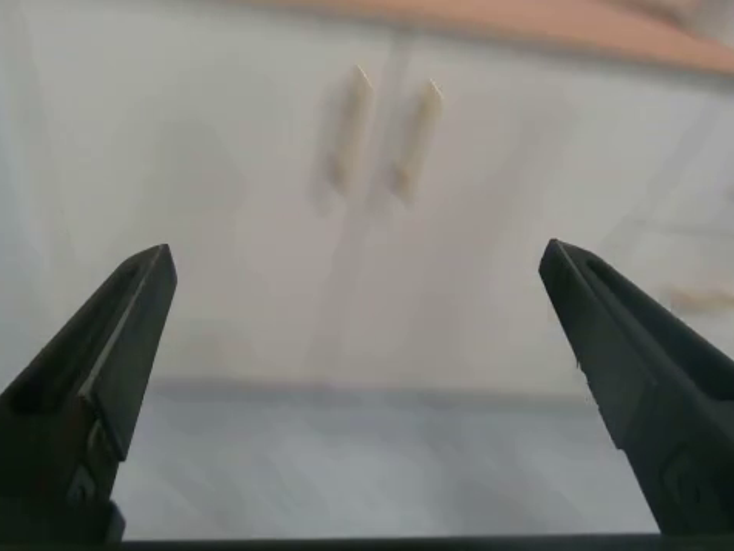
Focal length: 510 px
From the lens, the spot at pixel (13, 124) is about 52 cm away.
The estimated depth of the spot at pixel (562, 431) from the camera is 114 cm.
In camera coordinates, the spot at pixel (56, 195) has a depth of 58 cm.
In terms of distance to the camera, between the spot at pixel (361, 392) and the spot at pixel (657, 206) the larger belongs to the spot at pixel (361, 392).
